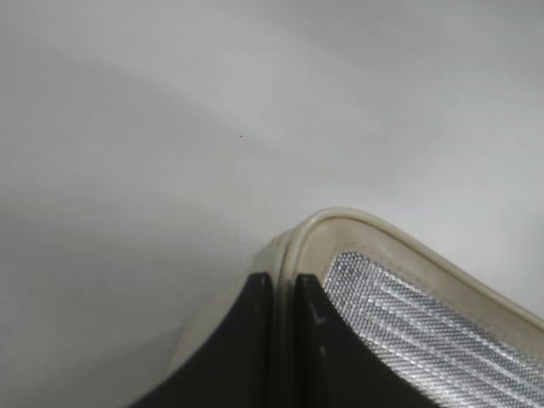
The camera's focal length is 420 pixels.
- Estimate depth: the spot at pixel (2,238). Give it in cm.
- I'd estimate 23.3 cm.
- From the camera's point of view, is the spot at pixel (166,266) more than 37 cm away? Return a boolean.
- false
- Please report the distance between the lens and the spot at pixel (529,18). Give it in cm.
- 49.8 cm or so.
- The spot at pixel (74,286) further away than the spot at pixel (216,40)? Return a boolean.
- false
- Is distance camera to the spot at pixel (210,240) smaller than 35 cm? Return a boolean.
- true
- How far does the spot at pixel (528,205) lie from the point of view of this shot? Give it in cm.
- It's roughly 37.1 cm from the lens.
